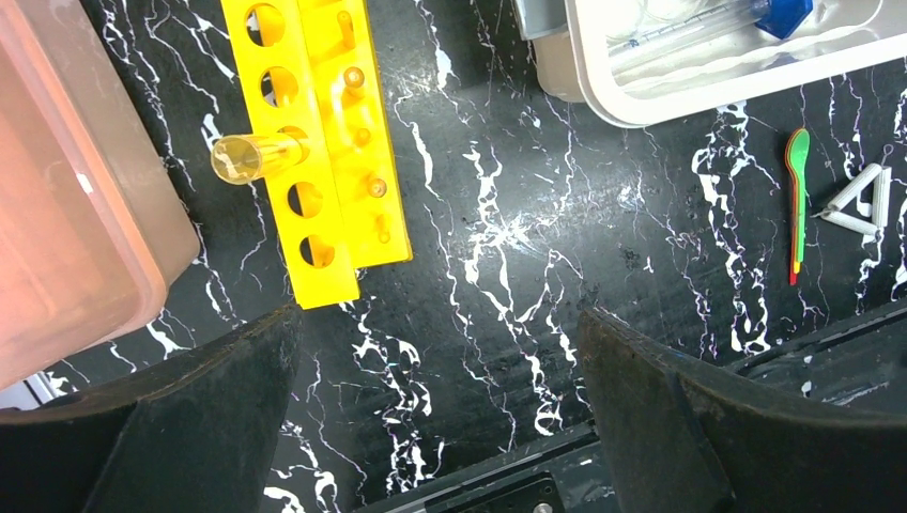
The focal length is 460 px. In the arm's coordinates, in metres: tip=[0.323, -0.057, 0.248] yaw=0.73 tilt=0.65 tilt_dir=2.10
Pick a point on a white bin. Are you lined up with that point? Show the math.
White bin: at (804, 63)
Going straight down, the gripper lands at: (400, 218)
Error right in the picture ≈ 0.198 m
Error up in the picture ≈ 0.095 m
Picture right, in the arm's axes = (cos(yaw), sin(yaw)) = (cos(0.73), sin(0.73)) = (0.745, 0.667)
Picture up, in the arm's axes = (-sin(yaw), cos(yaw)) = (-0.667, 0.745)
Move = error right × picture right + error up × picture up = 0.198 × (0.745, 0.667) + 0.095 × (-0.667, 0.745) = (0.084, 0.203) m
Goal = tip + move = (0.323, -0.057) + (0.084, 0.203) = (0.407, 0.146) m
Distance to move = √(0.084² + 0.203²) = 0.220 m
Lined up (within 0.02 m)? 0.220 ≥ 0.02, so no
